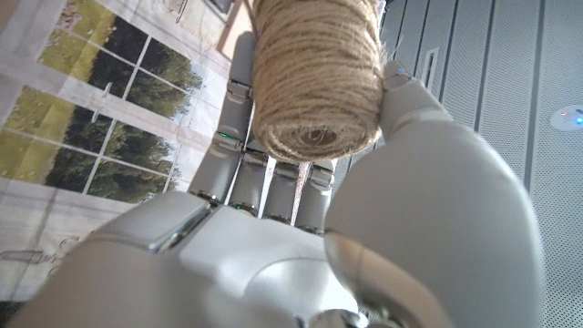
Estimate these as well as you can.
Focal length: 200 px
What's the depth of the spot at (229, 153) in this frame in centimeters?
10.4 cm
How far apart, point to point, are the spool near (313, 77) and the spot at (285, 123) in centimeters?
1.9 cm
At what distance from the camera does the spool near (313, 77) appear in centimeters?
7.8 cm
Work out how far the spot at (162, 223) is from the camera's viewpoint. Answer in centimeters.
6.3 cm
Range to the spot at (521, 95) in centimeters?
102.9 cm
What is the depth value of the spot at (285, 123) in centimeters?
8.1 cm
